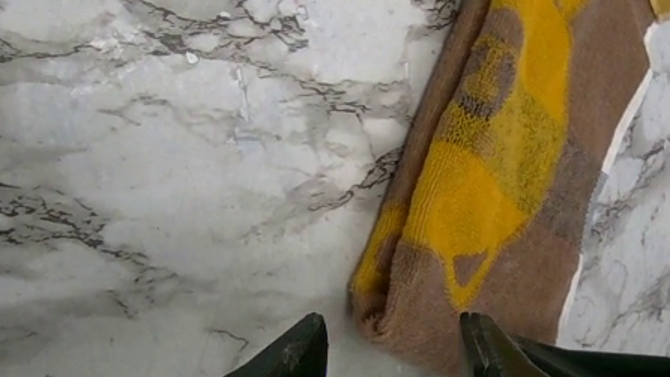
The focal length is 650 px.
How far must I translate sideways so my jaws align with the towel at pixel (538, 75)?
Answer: Right: 2.4 inches.
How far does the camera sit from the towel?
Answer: 11.5 inches.
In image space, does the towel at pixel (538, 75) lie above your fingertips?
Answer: Yes.
